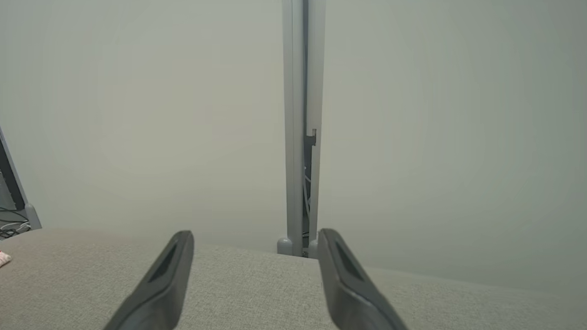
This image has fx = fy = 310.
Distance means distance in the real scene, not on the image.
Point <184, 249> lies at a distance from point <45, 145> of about 107.4 cm.
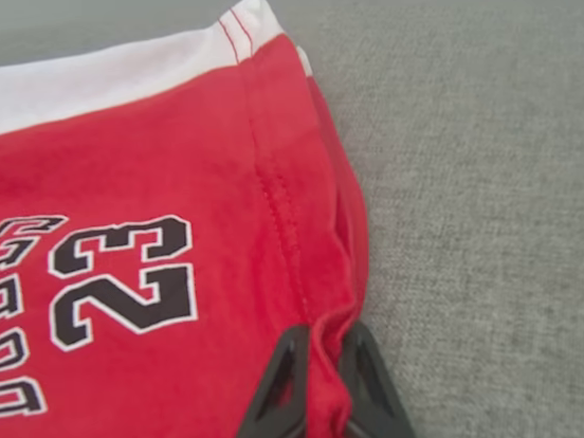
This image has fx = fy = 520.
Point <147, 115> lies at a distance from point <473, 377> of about 11.2 cm.
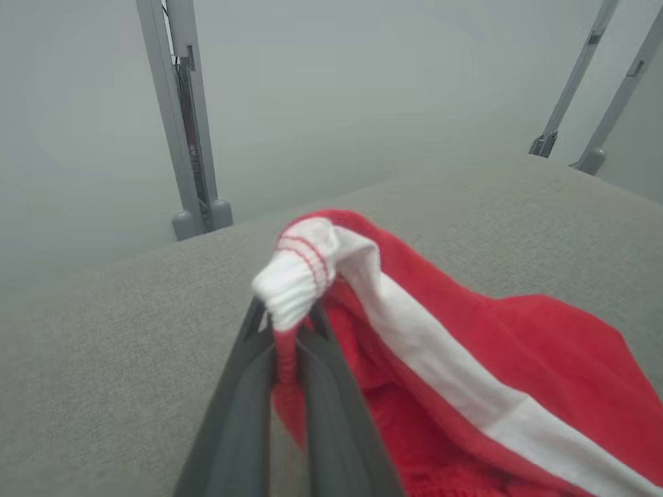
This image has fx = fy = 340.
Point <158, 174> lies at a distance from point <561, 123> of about 105.6 cm.
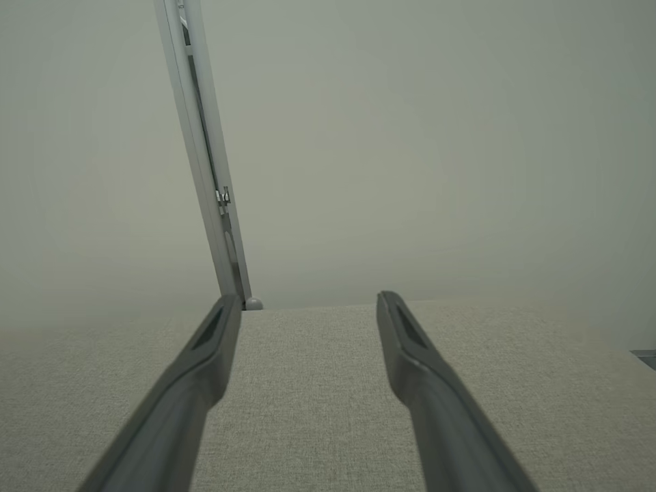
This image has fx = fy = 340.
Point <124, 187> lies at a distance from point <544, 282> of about 89.4 cm.
